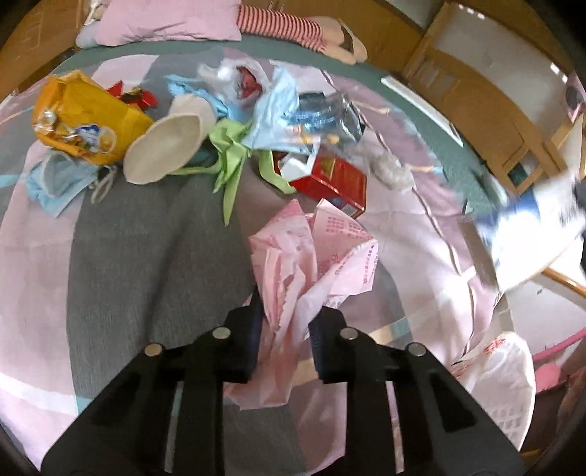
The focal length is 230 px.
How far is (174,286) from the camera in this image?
5.12 inches

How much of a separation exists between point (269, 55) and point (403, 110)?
473 millimetres

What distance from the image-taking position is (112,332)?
0.325 ft

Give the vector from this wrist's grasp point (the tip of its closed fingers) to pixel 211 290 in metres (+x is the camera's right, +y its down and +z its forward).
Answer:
(-0.047, 0.001, 0.007)

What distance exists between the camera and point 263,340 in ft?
0.29

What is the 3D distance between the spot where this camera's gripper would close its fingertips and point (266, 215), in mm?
74

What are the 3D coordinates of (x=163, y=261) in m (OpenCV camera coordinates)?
(-0.081, 0.018, 0.136)

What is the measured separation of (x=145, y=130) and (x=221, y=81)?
73 millimetres

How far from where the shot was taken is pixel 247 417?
0.331 feet

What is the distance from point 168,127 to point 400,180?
0.27 metres

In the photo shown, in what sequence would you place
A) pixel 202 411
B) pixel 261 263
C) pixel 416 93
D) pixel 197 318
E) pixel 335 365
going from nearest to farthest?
pixel 202 411 < pixel 335 365 < pixel 261 263 < pixel 197 318 < pixel 416 93

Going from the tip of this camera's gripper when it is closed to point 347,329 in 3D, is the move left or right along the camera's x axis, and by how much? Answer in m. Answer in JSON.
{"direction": "right", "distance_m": 0.024}

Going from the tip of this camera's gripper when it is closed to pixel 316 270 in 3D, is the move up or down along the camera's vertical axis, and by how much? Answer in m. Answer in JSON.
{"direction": "up", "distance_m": 0.019}

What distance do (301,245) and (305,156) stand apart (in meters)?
0.12

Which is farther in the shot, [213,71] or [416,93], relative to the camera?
[416,93]

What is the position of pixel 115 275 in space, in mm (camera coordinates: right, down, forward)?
(-112, 27, 118)

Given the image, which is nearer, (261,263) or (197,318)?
(261,263)

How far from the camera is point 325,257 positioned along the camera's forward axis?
110 millimetres

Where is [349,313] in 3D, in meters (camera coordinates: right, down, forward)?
(0.050, 0.060, 0.159)

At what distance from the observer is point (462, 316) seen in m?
0.20

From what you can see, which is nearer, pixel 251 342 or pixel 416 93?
pixel 251 342

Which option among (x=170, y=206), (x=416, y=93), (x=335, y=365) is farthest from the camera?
(x=416, y=93)

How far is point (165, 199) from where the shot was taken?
16.0 cm

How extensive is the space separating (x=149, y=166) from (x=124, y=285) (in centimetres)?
8.8

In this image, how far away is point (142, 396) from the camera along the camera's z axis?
0.135ft

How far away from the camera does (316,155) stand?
0.664 ft

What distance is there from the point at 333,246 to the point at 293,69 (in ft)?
1.66
